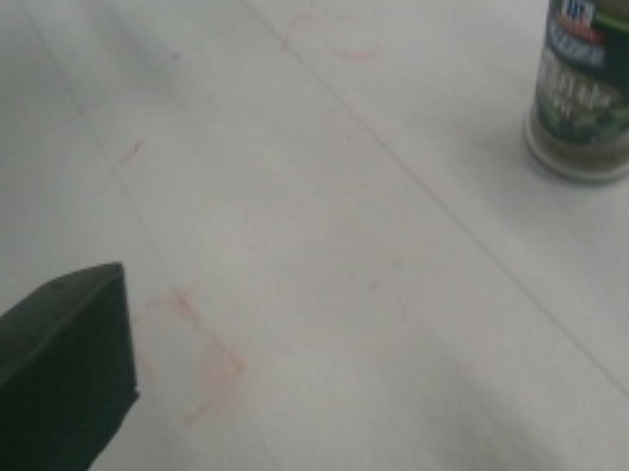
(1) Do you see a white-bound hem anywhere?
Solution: No.
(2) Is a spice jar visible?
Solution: Yes.
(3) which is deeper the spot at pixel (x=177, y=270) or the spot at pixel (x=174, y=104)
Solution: The spot at pixel (x=174, y=104).
